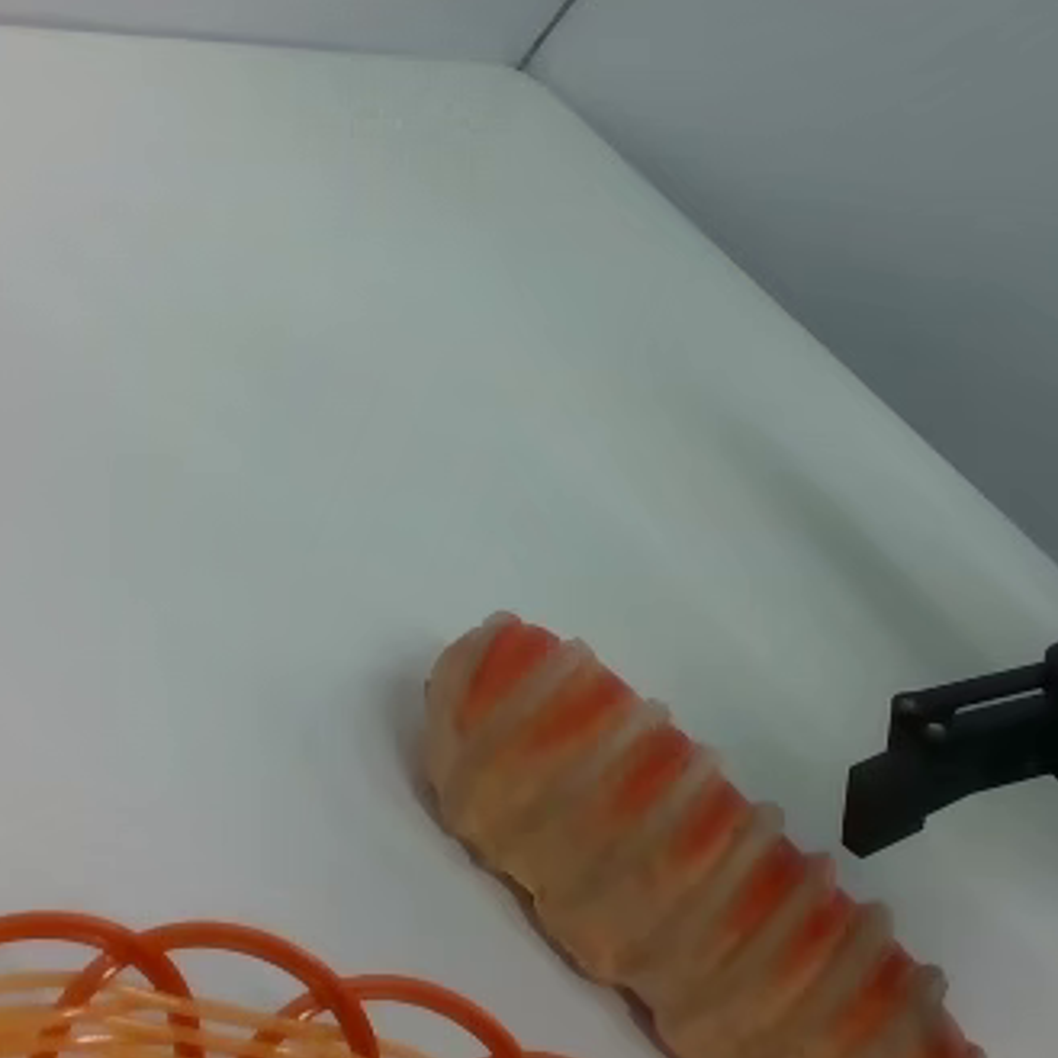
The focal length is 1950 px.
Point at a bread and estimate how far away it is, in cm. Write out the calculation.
Position in the image: (670, 885)
Edges: (621, 982), (776, 815)
Apparent size = √((776 - 621)² + (982 - 815)²) = 228 px
True size ≈ 4.7 cm
Distance from the camera = focal length × true size / apparent size = 1950 × 4.7 / 228 = 40.2 cm
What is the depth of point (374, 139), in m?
0.657
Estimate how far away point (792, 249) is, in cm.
81.9
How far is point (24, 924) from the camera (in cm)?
27.9
